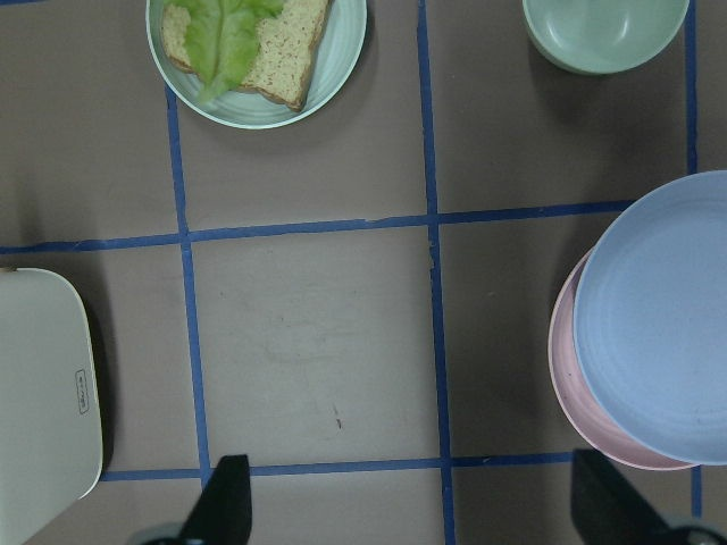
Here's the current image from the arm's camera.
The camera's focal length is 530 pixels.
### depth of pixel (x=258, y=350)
Close to 517 millimeters.

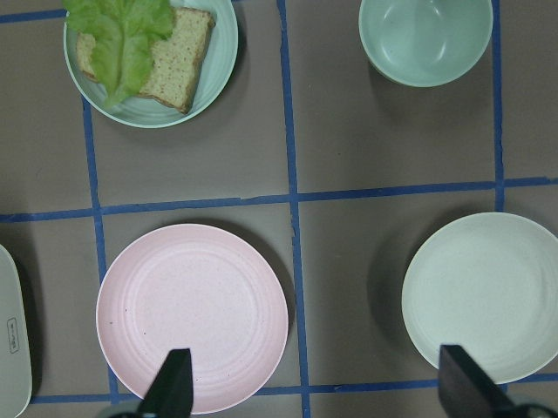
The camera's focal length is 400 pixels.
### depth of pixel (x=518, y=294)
Close to 475 millimeters.

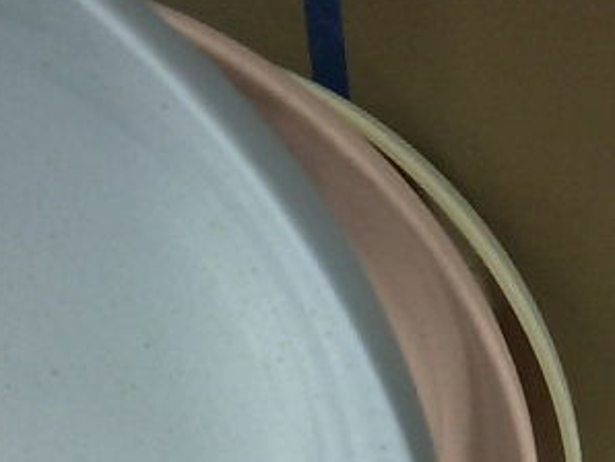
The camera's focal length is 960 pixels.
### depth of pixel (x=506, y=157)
Close to 214 millimeters.

